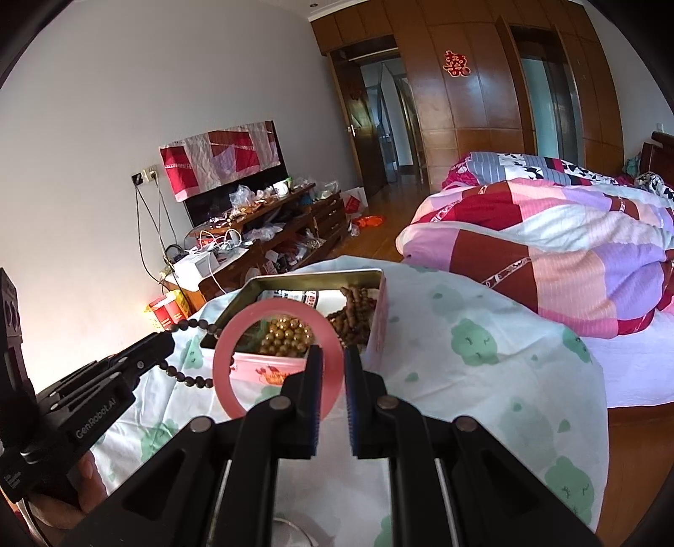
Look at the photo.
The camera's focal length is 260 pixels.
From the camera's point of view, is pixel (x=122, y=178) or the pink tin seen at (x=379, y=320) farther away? Looking at the pink tin seen at (x=379, y=320) and pixel (x=122, y=178), the one further back is pixel (x=122, y=178).
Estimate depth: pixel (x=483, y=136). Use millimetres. The camera is separated from pixel (x=483, y=136) by 2050 mm.
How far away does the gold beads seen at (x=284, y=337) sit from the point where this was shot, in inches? The gold beads seen at (x=284, y=337) sits 11.9 in from the camera.
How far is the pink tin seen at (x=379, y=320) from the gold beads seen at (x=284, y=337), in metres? The 3D distance between the pink tin seen at (x=379, y=320) and the gold beads seen at (x=284, y=337) comes to 0.116 m.
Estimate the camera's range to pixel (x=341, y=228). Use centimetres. The distance between the lens and pixel (x=341, y=228) is 211.1 cm.
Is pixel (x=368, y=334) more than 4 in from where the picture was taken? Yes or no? yes
